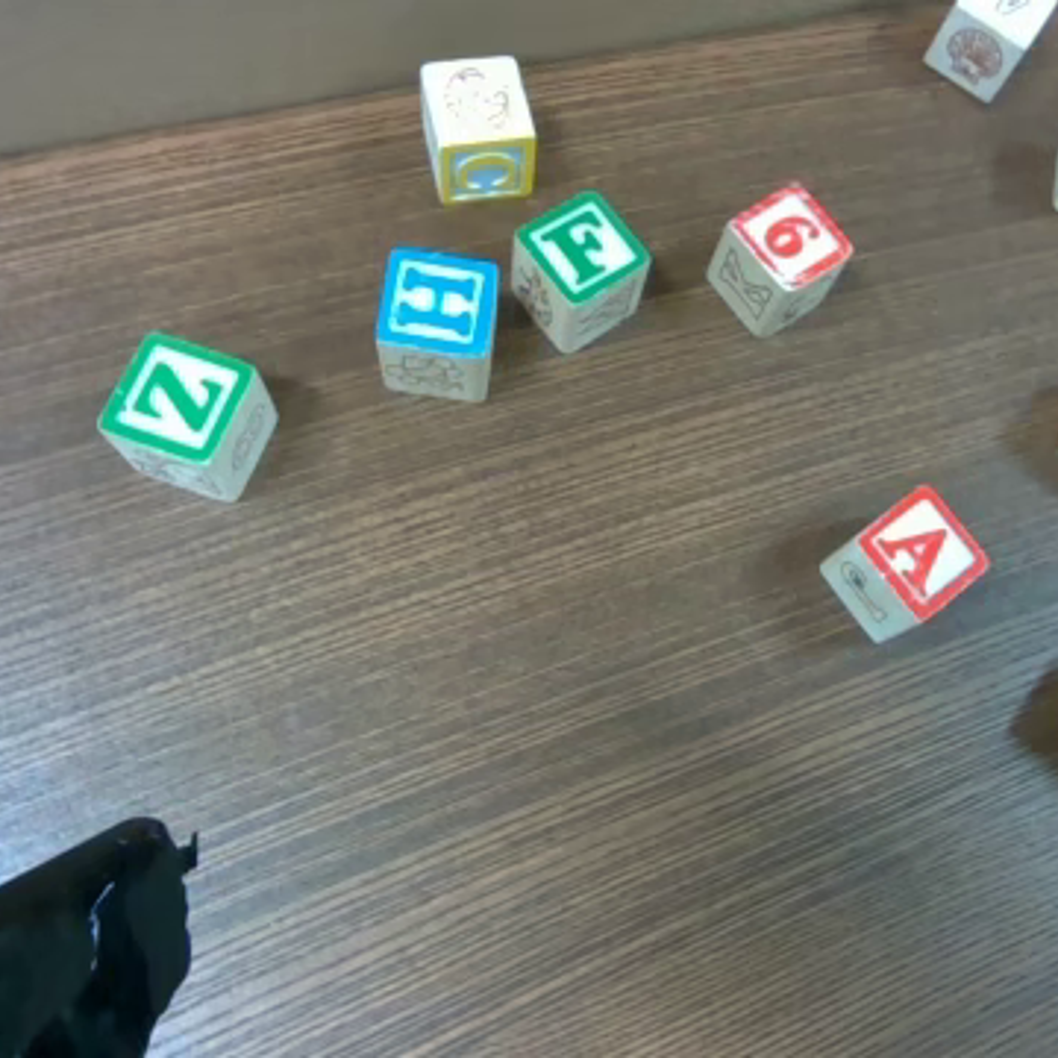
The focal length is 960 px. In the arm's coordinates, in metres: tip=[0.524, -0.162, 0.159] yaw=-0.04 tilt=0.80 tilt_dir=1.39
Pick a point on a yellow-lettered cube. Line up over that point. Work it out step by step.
Yellow-lettered cube: at (474, 113)
Spot straight below the gripper: (554, 863)
Gap right in the image ≈ -0.037 m
Gap up in the image ≈ 0.214 m
Image right, in the arm's axes = (cos(yaw), sin(yaw)) = (cos(-0.04), sin(-0.04)) = (0.999, -0.040)
Image up, in the arm's axes = (-sin(yaw), cos(yaw)) = (0.040, 0.999)
Move = gap right × image right + gap up × image up = -0.037 × (0.999, -0.040) + 0.214 × (0.040, 0.999) = (-0.028, 0.215) m
Goal = tip + move = (0.524, -0.162) + (-0.028, 0.215) = (0.496, 0.053) m
Length of the move = √((-0.028)² + 0.215²) = 0.217 m
Lined up to begin with (within 0.02 m)? 0.217 ≥ 0.02, so no
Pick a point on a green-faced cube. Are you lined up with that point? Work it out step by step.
Green-faced cube: at (580, 260)
Spot straight below the gripper: (554, 863)
Gap right in the image ≈ -0.003 m
Gap up in the image ≈ 0.165 m
Image right, in the arm's axes = (cos(yaw), sin(yaw)) = (cos(-0.04), sin(-0.04)) = (0.999, -0.040)
Image up, in the arm's axes = (-sin(yaw), cos(yaw)) = (0.040, 0.999)
Move = gap right × image right + gap up × image up = -0.003 × (0.999, -0.040) + 0.165 × (0.040, 0.999) = (0.004, 0.165) m
Goal = tip + move = (0.524, -0.162) + (0.004, 0.165) = (0.528, 0.003) m
Length of the move = √(0.004² + 0.165²) = 0.165 m
Lined up (within 0.02 m)? 0.165 ≥ 0.02, so no
